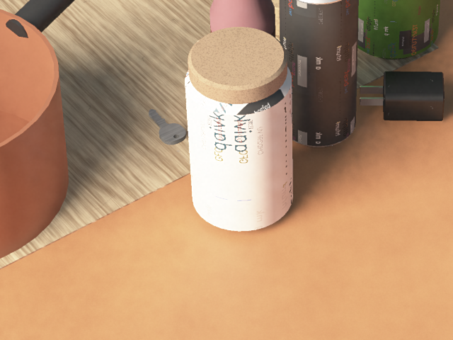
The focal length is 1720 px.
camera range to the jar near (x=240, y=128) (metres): 1.084
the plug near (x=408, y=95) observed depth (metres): 1.214
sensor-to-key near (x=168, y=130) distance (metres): 1.224
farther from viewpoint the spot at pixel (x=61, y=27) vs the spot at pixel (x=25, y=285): spot at pixel (x=61, y=27)
